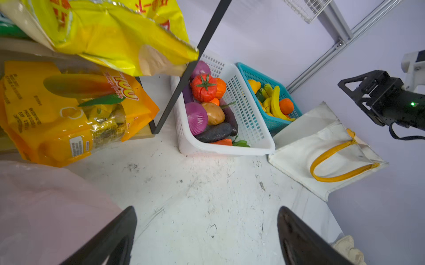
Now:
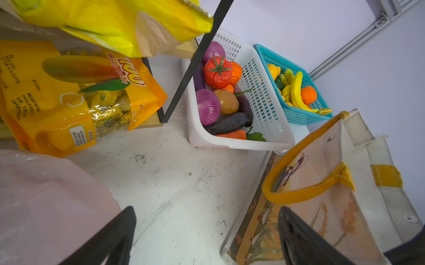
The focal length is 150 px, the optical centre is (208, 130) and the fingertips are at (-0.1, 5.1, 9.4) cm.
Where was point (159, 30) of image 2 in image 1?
[159, 57]
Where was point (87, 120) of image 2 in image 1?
[86, 131]
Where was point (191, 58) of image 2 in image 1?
[181, 76]
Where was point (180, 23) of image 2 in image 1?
[175, 53]
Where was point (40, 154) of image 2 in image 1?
[39, 164]
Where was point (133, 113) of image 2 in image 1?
[128, 125]
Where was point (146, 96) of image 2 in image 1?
[140, 109]
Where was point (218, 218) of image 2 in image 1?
[209, 222]
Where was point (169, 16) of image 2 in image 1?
[167, 48]
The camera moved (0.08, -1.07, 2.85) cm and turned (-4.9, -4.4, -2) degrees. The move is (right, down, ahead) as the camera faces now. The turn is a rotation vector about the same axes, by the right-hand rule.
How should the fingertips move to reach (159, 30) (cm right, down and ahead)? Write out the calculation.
Same point in image 1: (159, 57)
Lens distortion: small
Corrected for the turn = (159, 57) rotated by (4.9, 4.4, 2) degrees = (172, 41)
Parallax in x = 172 − 159 = 13 px
Pixels from centre = 172 − 208 = -36 px
Depth = (focal length × move right − pixels from centre × move ahead) ÷ parallax = (150 × 0.08 − (-36) × 2.85) ÷ 13 = (12 − (-102.6)) ÷ 13 = 114.6 ÷ 13 = 8.8 cm
Right of the camera ≈ -2.9 cm
Down from the camera ≈ -5.6 cm
Offset = (right, down, depth) − fingertips = (-2.9, -5.6, 8.8) − (-0.1, 5.1, 9.4) = (-2.8, -10.7, -0.6) cm
Would closing now pinch that exact spot? no
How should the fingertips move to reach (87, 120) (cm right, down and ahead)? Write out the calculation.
Same point in image 1: (86, 131)
Lens distortion: small
Corrected for the turn = (86, 131) rotated by (4.9, 4.4, 2) degrees = (104, 115)
Parallax in x = 104 − 87 = 17 px
Pixels from centre = 104 − 208 = -104 px
Depth = (focal length × move right − pixels from centre × move ahead) ÷ parallax = (150 × 0.08 − (-104) × 2.85) ÷ 17 = (12 − (-296.4)) ÷ 17 = 308.4 ÷ 17 = 18.1 cm
Right of the camera = (x − centre x) × depth ÷ focal length = (87 − 208) × 18.1 ÷ 150 = -14.6 cm
Down from the camera = (y − centre y) × depth ÷ focal length = (120 − 130) × 18.1 ÷ 150 = -1.2 cm
Offset = (right, down, depth) − fingertips = (-14.6, -1.2, 18.1) − (-0.1, 5.1, 9.4) = (-14.5, -6.3, 8.7) cm
Would closing now pinch that exact spot? no
